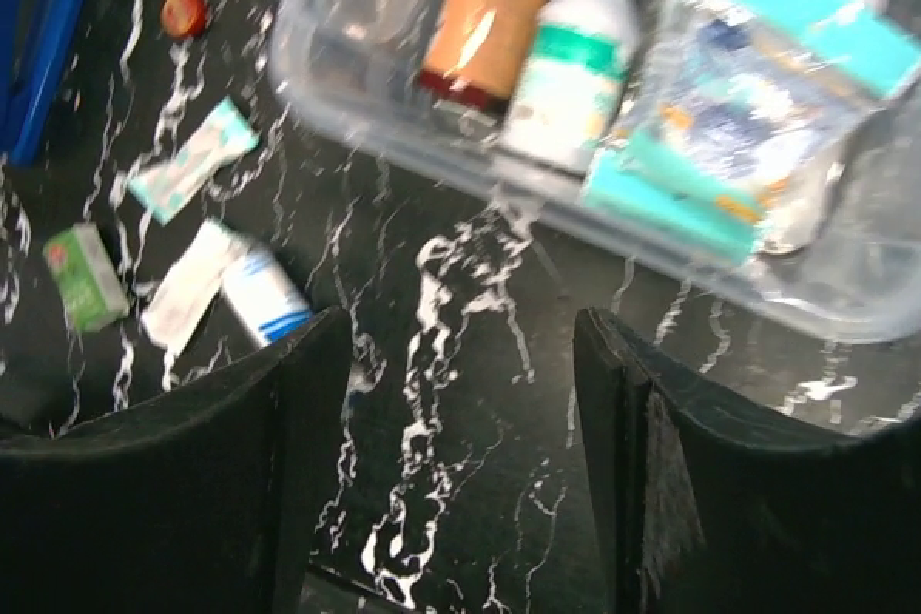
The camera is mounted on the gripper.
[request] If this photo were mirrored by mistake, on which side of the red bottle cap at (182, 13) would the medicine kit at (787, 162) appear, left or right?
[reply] left
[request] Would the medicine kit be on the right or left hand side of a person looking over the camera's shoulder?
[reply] right
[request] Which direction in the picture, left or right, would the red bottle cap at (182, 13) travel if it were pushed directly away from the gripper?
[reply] left
